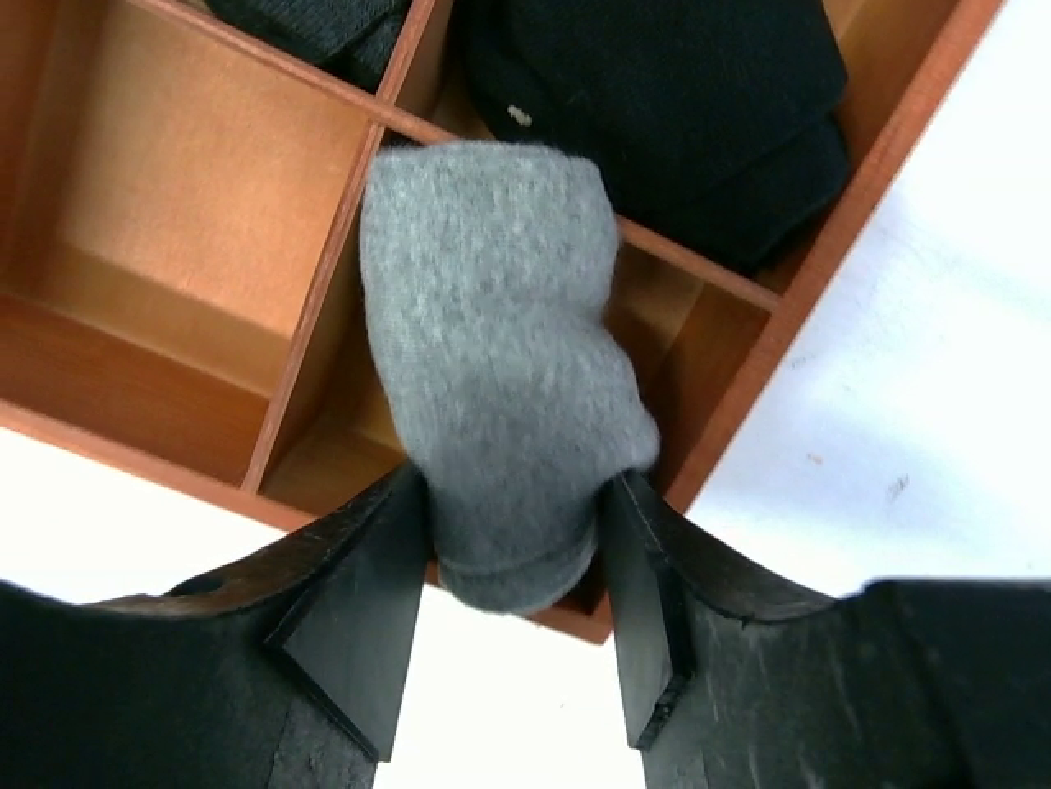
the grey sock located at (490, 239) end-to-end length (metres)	0.092
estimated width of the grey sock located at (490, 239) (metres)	0.046
